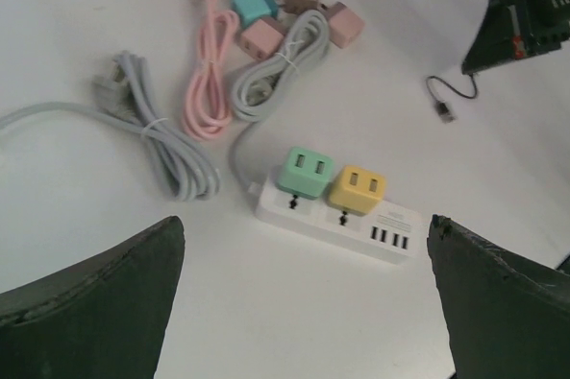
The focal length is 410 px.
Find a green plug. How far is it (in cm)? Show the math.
Location: (306, 173)
Edge pixels: (282, 166), (329, 181)
Size in pixels = √((329 - 282)² + (181 - 166)²) = 49 px
Actual size ≈ 4.1 cm
Distance = focal length · actual size / size in pixels = 410 · 4.1 / 49 = 34.3 cm
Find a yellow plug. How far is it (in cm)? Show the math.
Location: (359, 184)
Edge pixels: (334, 182), (380, 199)
Size in pixels = √((380 - 334)² + (199 - 182)²) = 49 px
Actual size ≈ 4.2 cm
Distance = focal length · actual size / size in pixels = 410 · 4.2 / 49 = 35.1 cm
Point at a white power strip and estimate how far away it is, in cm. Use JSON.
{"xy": [384, 234], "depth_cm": 39.0}
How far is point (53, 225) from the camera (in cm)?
35.3
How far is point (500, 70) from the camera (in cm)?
56.9
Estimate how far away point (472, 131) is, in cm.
50.9
